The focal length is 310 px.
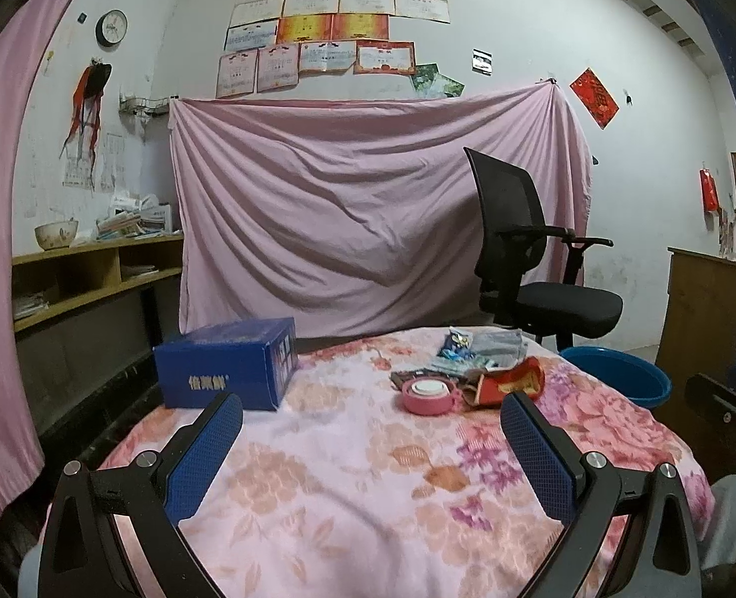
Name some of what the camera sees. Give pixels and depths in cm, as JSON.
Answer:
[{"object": "pink round lid", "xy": [427, 394], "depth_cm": 29.7}, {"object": "blue cardboard box", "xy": [227, 364], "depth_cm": 28.9}, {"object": "floral cloth", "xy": [367, 494], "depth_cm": 18.6}, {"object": "blue plastic bucket", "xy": [617, 376], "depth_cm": 50.9}, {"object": "crumpled red packet", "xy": [509, 384], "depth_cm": 30.2}]

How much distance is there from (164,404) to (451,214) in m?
1.21

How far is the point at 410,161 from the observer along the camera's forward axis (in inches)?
46.71

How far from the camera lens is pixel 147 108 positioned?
0.98 metres

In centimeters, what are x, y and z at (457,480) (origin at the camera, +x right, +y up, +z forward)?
(6.9, -13.8, 19.8)

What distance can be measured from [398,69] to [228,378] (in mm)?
1444

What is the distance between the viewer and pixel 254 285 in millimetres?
1196

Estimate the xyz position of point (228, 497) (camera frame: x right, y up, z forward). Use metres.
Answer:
(-0.104, -0.147, 0.177)

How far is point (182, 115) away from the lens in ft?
3.29

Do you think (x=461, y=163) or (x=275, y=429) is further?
(x=461, y=163)

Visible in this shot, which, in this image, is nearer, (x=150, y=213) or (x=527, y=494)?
(x=527, y=494)

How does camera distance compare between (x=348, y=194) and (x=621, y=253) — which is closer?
(x=348, y=194)

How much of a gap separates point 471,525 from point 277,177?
1269 mm

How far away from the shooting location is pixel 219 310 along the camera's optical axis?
1191mm

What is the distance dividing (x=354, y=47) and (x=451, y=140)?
65.5 centimetres

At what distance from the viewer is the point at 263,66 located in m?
1.08

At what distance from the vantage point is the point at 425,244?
4.080ft

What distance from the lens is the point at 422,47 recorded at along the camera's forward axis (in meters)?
1.10
